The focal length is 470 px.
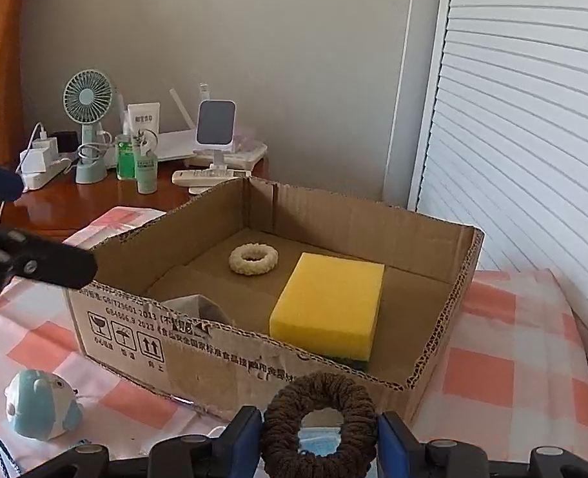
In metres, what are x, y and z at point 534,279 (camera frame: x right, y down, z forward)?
(0.269, 0.039, 0.491)

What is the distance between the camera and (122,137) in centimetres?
83.8

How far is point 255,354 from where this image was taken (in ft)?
0.829

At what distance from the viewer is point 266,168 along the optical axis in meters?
0.992

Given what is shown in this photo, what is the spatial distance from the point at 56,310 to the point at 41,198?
1.557ft

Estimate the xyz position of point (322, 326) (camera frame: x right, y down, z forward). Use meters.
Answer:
(0.019, 0.058, 0.314)

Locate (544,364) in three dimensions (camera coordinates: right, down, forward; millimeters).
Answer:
(210, 100, 355)

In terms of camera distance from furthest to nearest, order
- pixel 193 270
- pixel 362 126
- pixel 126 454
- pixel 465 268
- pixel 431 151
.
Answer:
pixel 362 126 > pixel 431 151 > pixel 193 270 > pixel 465 268 > pixel 126 454

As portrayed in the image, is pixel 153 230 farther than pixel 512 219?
No

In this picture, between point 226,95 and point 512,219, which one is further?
point 226,95

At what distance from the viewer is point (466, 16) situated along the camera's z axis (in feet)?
2.577

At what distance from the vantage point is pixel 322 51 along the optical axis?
977 mm

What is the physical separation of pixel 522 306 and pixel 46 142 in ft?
2.770

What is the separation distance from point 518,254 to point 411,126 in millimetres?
512

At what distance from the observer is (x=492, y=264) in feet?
2.206

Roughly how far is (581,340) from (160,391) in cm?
41.4

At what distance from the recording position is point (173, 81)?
98.8cm

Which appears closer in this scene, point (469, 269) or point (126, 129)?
point (469, 269)

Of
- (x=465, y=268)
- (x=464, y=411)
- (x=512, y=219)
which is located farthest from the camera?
(x=512, y=219)

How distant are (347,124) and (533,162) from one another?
53.8 cm

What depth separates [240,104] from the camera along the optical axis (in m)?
1.021

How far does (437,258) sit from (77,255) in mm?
344

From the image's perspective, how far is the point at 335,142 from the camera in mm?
1067
